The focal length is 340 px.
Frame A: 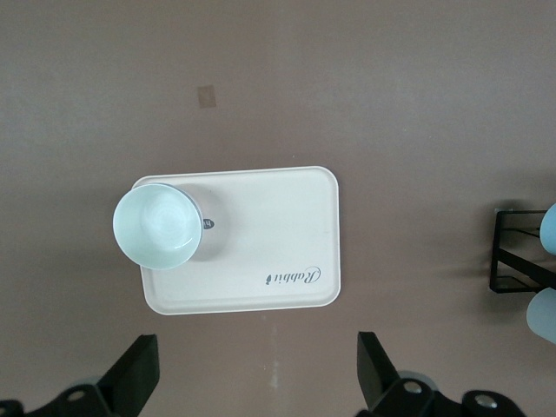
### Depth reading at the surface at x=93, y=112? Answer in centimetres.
47.9

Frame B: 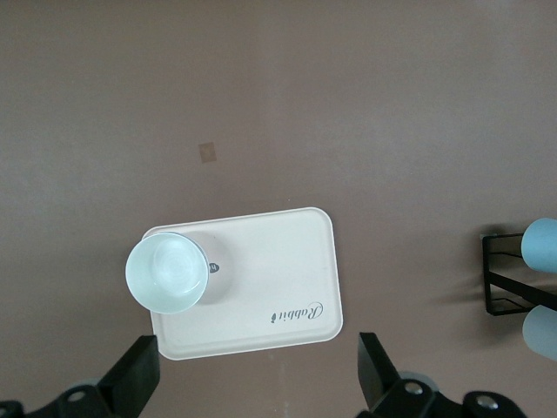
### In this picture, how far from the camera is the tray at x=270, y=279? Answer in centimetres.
54.9

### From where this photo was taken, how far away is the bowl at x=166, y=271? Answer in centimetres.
53.0

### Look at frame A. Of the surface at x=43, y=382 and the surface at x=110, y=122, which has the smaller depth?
surface at x=110, y=122

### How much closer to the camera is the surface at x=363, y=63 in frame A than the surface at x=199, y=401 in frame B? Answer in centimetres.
9.3

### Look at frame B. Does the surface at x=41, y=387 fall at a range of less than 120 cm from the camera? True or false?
True

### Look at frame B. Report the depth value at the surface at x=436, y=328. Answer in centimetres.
56.1

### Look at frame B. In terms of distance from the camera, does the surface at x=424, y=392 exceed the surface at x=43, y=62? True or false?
False

